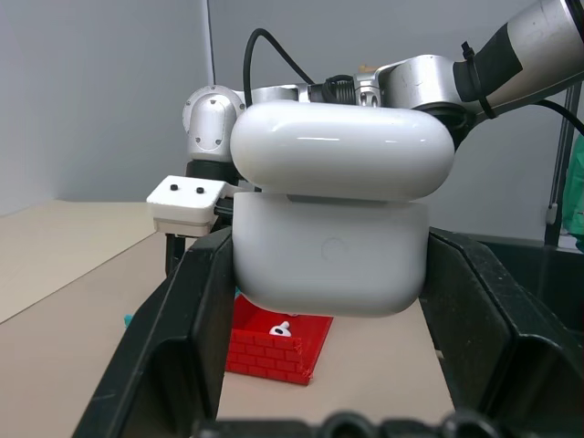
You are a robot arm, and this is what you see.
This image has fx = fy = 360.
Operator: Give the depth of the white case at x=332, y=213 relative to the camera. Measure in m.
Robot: Roughly 0.086 meters
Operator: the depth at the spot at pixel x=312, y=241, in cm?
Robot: Roughly 8.7 centimeters
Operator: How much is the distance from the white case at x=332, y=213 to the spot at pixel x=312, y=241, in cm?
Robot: Roughly 0.8 centimeters
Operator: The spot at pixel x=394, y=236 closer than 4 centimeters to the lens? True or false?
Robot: False
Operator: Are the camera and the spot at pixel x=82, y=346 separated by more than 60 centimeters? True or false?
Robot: False
